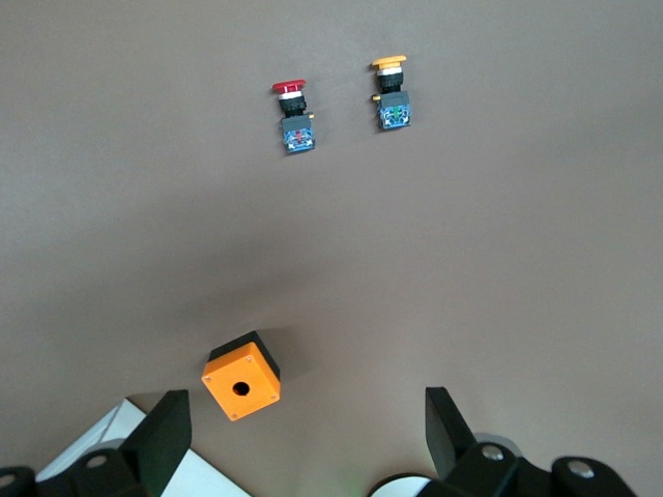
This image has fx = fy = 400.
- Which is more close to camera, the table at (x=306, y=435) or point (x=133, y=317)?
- point (x=133, y=317)
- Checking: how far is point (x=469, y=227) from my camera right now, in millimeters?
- approx. 538 mm
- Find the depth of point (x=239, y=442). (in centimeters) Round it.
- approx. 61 cm
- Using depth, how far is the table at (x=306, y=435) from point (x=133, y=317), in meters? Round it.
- approx. 0.31 m
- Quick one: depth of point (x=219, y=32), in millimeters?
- approx. 438 mm
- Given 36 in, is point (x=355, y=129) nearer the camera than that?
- yes
